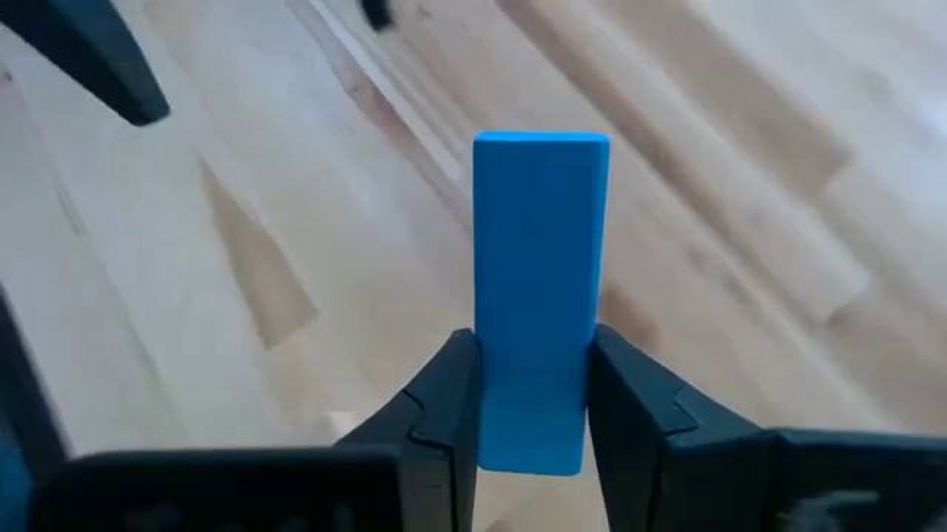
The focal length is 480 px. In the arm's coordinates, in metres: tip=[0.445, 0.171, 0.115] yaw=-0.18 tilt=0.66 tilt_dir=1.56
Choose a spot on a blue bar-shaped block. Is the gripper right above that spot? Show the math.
Blue bar-shaped block: pixel (540, 170)
Going straight down, the gripper lands at: (528, 349)
Error right in the image ≈ 0.004 m
Error up in the image ≈ 0.028 m
Image right, in the arm's axes = (cos(yaw), sin(yaw)) = (cos(-0.18), sin(-0.18)) = (0.984, -0.179)
Image up, in the arm's axes = (-sin(yaw), cos(yaw)) = (0.179, 0.984)
Move = error right * image right + error up * image up = 0.004 * (0.984, -0.179) + 0.028 * (0.179, 0.984) = (0.009, 0.027) m
Target = tip + move = (0.445, 0.171) + (0.009, 0.027) = (0.454, 0.198) m
Length of the move = sqrt(0.009^2 + 0.027^2) = 0.028 m
Lined up (within 0.02 m)? 0.028 >= 0.02, so no
